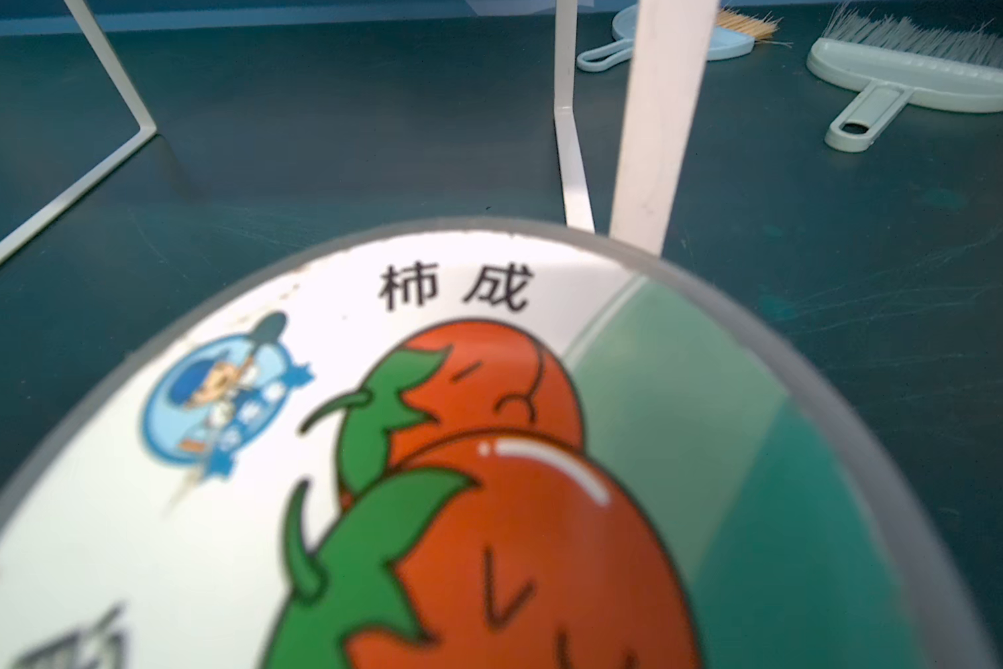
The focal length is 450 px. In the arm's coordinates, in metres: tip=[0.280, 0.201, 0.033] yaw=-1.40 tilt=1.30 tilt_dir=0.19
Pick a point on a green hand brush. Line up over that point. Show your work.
Green hand brush: pixel (940, 69)
Spot straight below the gripper: (495, 600)
Error right in the picture ≈ 0.284 m
Error up in the picture ≈ 0.266 m
Picture right, in the arm's axes = (cos(yaw), sin(yaw)) = (cos(-1.40), sin(-1.40)) = (0.170, -0.985)
Picture up, in the arm's axes = (-sin(yaw), cos(yaw)) = (0.985, 0.170)
Move = error right * picture right + error up * picture up = 0.284 * (0.170, -0.985) + 0.266 * (0.985, 0.170) = (0.310, -0.235) m
New position = tip + move = (0.280, 0.201) + (0.310, -0.235) = (0.590, -0.034) m
Length of the move = sqrt(0.310^2 + (-0.235)^2) = 0.389 m
Lined up to begin with (within 0.02 m)? 0.389 >= 0.02, so no
